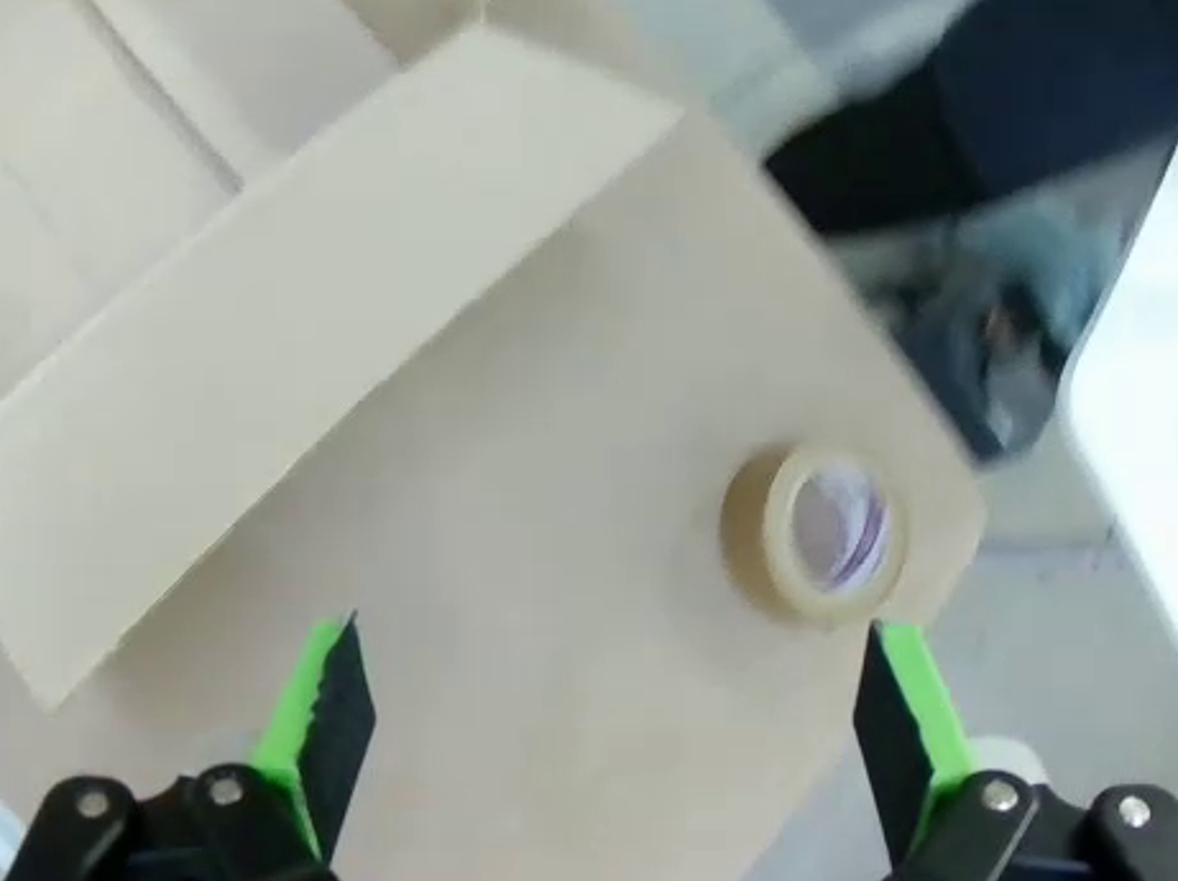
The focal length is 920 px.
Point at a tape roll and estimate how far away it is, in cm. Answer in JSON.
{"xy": [813, 527], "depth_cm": 57.2}
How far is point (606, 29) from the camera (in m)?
0.58
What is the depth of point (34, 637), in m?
0.29
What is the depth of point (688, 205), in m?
0.58
